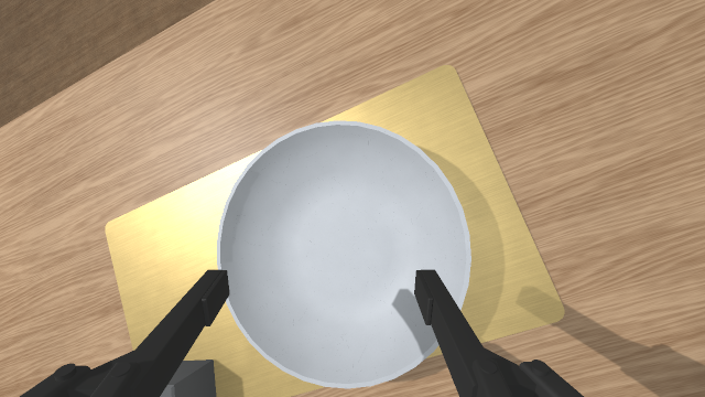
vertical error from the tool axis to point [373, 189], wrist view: Up: 18 millimeters.
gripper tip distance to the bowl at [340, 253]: 97 millimeters.
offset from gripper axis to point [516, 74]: Right: 138 millimeters, then up: 102 millimeters.
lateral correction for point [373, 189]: Right: 33 millimeters.
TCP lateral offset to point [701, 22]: Right: 246 millimeters.
